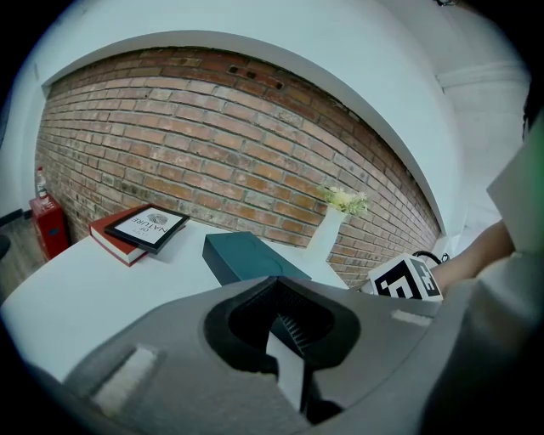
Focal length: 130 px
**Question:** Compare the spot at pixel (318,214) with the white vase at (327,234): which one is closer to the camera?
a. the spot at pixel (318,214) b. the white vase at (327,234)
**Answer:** b. the white vase at (327,234)

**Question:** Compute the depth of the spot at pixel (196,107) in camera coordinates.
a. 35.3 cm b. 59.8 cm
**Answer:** a. 35.3 cm

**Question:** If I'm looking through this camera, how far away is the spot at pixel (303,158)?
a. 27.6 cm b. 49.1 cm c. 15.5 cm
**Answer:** b. 49.1 cm

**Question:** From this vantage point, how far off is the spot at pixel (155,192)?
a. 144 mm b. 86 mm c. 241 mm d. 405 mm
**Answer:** d. 405 mm

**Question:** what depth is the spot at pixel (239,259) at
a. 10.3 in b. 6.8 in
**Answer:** a. 10.3 in

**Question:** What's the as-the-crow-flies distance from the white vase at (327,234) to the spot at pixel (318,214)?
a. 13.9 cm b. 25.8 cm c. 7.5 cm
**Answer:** a. 13.9 cm

